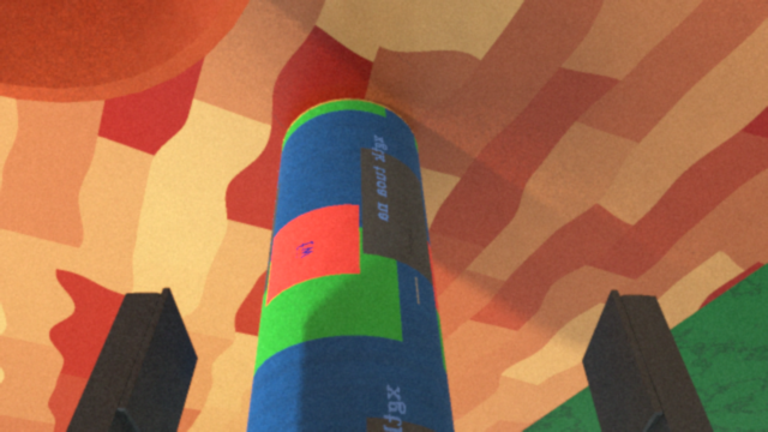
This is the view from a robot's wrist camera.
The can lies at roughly 6 in from the camera.
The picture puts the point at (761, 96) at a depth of 9 in.
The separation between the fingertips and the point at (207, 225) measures 7 in.
